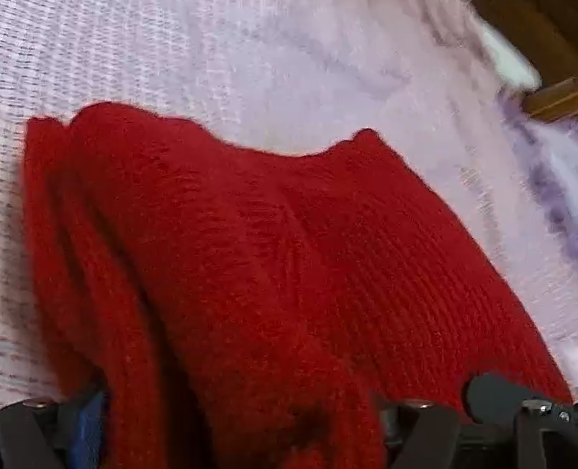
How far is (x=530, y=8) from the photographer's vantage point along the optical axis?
5.215ft

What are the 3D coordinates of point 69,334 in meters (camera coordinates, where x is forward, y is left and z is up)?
(0.151, 0.066, -0.030)

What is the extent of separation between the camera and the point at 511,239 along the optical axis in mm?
636

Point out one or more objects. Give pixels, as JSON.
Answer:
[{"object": "red knitted garment", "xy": [230, 262]}]

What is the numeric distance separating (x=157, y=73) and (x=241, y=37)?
0.145 metres

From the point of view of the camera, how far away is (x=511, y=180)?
0.761 metres

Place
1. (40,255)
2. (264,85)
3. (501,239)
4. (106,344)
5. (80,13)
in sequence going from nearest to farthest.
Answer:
(106,344) → (40,255) → (80,13) → (264,85) → (501,239)

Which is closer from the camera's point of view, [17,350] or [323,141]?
[17,350]

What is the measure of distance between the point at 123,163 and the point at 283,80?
12.91 inches

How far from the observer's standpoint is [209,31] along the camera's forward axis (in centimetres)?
42.8

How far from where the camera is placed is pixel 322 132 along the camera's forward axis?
45.2cm

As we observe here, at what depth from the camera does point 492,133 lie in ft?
2.752

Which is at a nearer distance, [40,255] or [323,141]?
[40,255]

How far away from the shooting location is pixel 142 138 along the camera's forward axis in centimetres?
17.0

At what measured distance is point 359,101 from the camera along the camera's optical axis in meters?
0.560

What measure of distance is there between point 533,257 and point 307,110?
40.3 cm

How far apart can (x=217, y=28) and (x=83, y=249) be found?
13.30 inches

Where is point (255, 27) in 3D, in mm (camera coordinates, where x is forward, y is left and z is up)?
(490, 28, 198)
